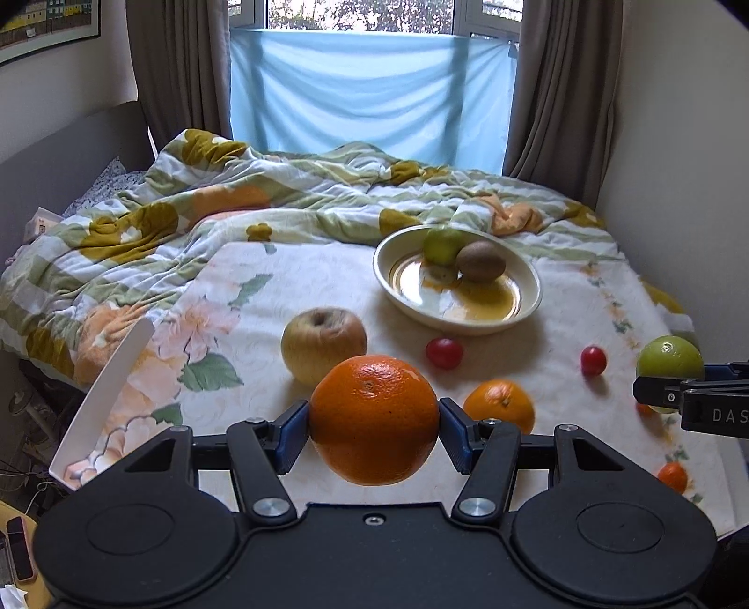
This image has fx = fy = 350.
Q: Would the small red fruit @ [443, 352] need a longer hook than the large orange @ [373, 411] to pull it in to the camera?
A: yes
Q: Pulled directly away from the camera, would the kiwi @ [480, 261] lead the way ahead of the large orange @ [373, 411]?
A: yes
